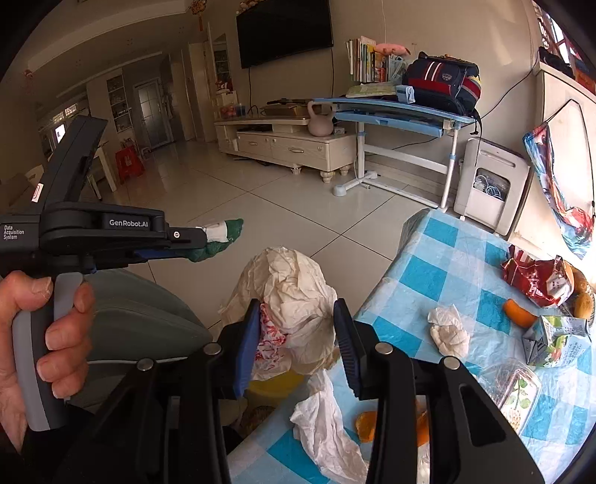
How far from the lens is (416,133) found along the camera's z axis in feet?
3.76

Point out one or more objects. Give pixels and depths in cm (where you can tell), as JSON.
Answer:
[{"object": "yellow bucket", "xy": [275, 383]}, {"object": "green rag", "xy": [223, 238], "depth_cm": 20.0}, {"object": "blue checked tablecloth", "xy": [440, 268], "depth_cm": 25.9}, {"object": "clear bottle", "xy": [513, 390]}, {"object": "crumpled white paper wrapper", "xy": [294, 282], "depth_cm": 12.4}, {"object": "red snack bag", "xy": [536, 279]}]

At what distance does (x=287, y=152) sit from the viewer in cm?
156.9

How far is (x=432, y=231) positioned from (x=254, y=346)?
324 millimetres

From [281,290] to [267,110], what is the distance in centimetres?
199.8

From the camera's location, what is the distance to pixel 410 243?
298 mm

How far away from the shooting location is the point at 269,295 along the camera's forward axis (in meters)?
0.12

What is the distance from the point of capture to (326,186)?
4.736ft

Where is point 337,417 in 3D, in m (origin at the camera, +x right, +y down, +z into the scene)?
(0.030, 0.130, 0.141)

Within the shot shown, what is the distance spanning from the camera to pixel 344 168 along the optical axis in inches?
58.99

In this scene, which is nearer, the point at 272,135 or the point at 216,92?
the point at 272,135

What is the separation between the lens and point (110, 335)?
30.1 centimetres

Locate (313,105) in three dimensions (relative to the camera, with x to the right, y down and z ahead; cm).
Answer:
(9.2, -91.4, 124.4)

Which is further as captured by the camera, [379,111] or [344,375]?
[379,111]

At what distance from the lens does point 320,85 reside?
4.723 feet

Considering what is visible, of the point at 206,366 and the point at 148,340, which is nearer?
the point at 206,366

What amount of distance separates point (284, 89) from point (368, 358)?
2.21m

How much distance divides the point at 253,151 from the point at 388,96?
133.6 centimetres
